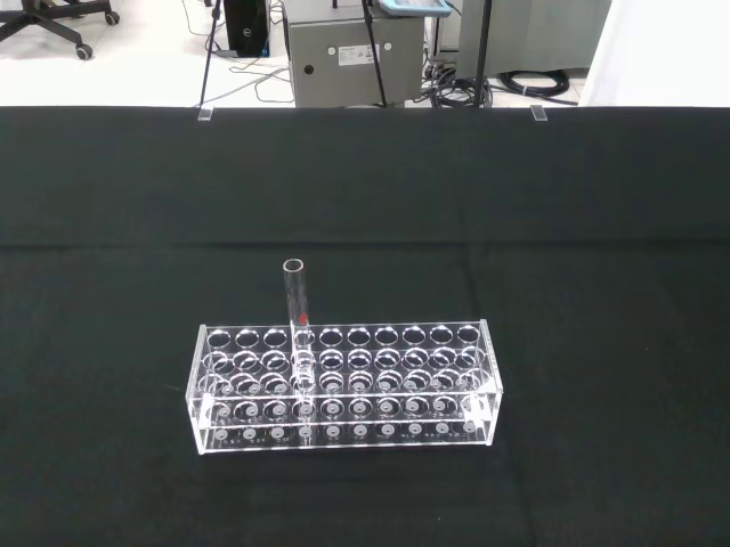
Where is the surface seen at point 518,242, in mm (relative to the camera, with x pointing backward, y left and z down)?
(-828, -178, -39)

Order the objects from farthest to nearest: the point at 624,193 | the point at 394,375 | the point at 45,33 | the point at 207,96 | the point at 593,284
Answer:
the point at 45,33, the point at 207,96, the point at 624,193, the point at 593,284, the point at 394,375

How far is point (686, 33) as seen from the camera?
5.163 feet

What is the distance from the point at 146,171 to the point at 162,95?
171.9 centimetres

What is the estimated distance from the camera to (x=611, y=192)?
3.007 feet

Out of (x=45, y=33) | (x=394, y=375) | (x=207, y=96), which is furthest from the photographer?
(x=45, y=33)

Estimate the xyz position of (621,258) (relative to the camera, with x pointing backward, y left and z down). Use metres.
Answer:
(-0.810, -0.292, -0.019)

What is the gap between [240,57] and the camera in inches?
107.79

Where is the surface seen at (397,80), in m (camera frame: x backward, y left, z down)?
(-2.163, -0.090, -0.604)

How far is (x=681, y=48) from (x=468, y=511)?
140.3 centimetres

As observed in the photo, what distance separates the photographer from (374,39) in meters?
2.061

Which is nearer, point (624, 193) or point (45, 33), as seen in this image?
point (624, 193)

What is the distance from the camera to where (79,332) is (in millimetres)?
692

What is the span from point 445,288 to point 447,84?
180.6 cm

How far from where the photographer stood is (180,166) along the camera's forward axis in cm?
92.7

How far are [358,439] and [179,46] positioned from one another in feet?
8.486

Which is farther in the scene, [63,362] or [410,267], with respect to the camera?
[410,267]

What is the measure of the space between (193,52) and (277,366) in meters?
2.464

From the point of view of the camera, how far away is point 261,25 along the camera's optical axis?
8.733 feet

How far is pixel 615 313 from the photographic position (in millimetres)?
737

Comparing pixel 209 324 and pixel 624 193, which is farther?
pixel 624 193

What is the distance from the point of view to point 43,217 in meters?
0.834

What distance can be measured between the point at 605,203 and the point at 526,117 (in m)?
0.235
